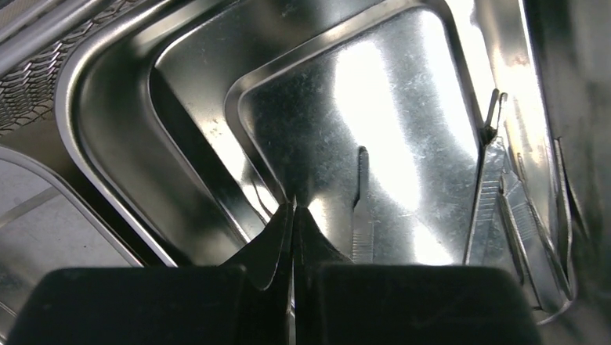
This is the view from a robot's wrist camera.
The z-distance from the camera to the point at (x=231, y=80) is 13 cm.
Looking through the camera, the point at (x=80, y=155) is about 10 cm away.
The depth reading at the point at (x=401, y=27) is 13 cm.
